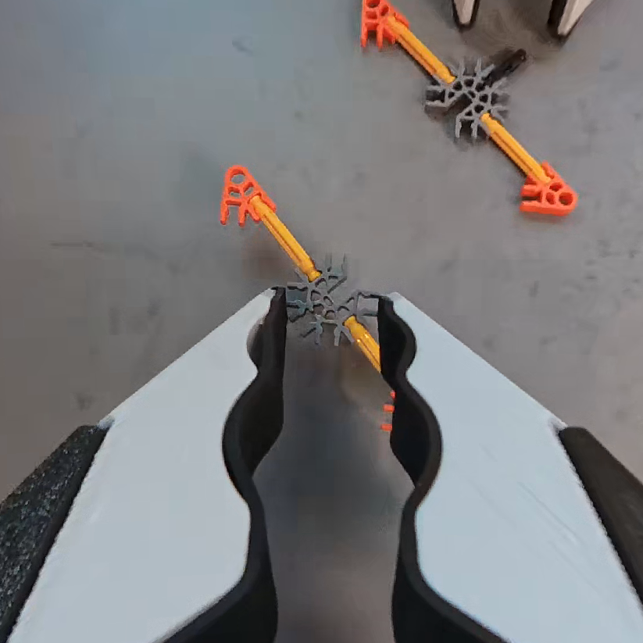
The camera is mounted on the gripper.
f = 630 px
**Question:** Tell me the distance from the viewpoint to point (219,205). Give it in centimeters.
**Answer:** Point (219,205) sits about 17.5 centimeters away.

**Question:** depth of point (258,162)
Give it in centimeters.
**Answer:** 17.7 centimeters.

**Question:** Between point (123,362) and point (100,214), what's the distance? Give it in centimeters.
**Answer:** They're about 4.2 centimeters apart.

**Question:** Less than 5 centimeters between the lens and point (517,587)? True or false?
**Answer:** False.

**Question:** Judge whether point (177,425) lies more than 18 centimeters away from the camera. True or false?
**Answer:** False.

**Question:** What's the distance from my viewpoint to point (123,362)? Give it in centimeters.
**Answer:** It's about 16.7 centimeters away.

